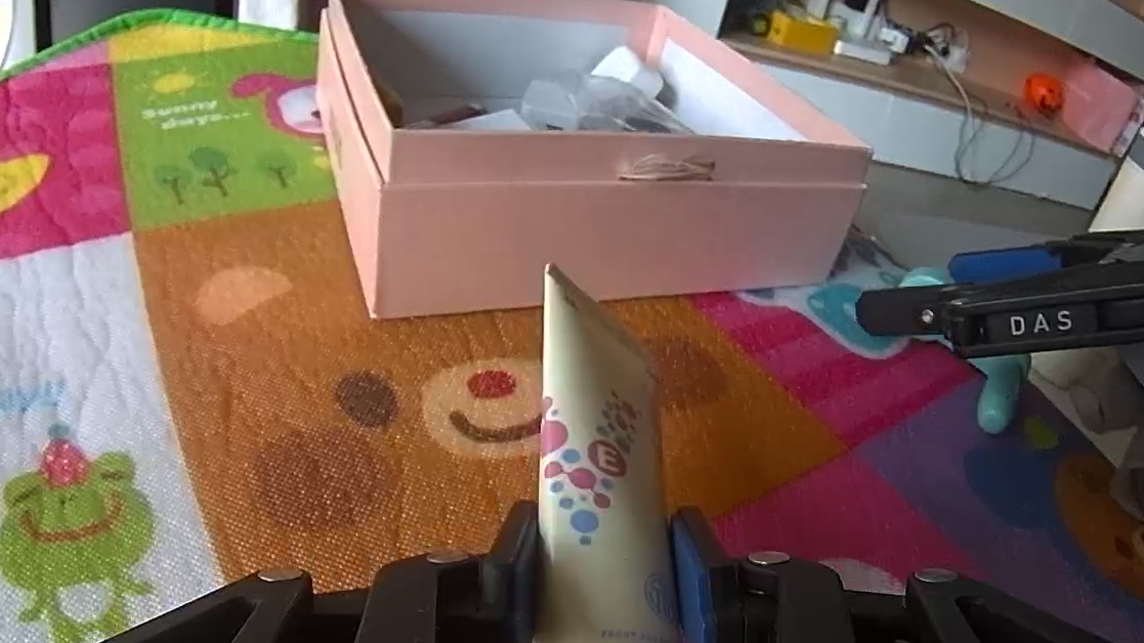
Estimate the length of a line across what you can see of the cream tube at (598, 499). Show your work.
True span: about 2.3 cm
Opposite edges: (539, 499), (663, 499)
Apparent span = 663 - 539 = 124 px
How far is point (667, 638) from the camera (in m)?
0.119
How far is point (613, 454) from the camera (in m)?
0.144
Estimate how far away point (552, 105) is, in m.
0.377
